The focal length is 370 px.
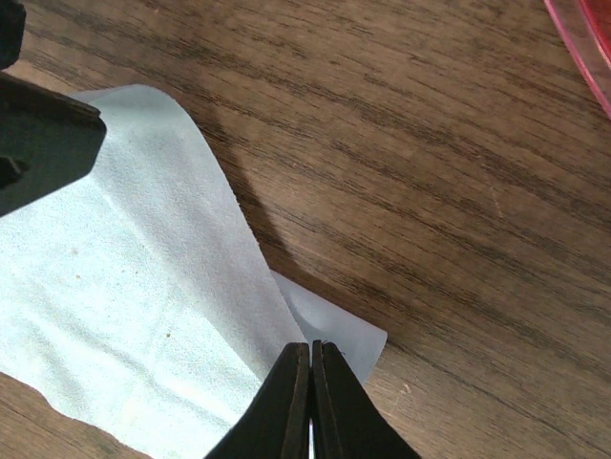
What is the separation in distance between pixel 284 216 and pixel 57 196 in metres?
0.08

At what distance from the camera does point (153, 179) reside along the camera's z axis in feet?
0.37

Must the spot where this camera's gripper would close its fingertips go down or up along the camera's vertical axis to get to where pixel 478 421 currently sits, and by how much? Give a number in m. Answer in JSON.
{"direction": "down", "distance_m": 0.025}

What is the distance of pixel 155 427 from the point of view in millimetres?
134

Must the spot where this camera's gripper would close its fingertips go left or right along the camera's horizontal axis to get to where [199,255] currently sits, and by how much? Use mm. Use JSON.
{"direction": "left", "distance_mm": 34}

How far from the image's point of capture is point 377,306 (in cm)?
11.5

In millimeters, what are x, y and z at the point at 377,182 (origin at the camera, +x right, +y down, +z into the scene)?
(22, -14, 109)

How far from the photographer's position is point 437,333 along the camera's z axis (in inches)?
4.43

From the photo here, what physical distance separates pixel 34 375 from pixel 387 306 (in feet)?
0.44

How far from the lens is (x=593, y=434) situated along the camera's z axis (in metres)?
0.11

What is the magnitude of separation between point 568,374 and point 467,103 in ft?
0.27

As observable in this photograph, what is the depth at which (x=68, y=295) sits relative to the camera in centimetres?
13.1

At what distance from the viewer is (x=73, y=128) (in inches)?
2.53

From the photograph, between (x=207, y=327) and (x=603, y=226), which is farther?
(x=207, y=327)

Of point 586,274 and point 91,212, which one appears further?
point 91,212

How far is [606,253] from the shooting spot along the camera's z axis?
102 millimetres

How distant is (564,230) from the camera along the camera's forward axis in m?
0.10

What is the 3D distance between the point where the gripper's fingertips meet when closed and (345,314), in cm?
2.4

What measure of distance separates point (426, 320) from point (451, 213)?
33 mm

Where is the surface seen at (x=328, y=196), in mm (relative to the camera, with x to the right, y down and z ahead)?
(8, -10, 112)

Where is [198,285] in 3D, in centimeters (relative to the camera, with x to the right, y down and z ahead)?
(-3.3, 1.8, 11.8)

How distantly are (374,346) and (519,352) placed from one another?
43mm

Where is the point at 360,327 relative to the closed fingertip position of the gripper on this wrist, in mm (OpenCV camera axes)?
(16, -5, 18)

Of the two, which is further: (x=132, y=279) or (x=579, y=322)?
(x=132, y=279)
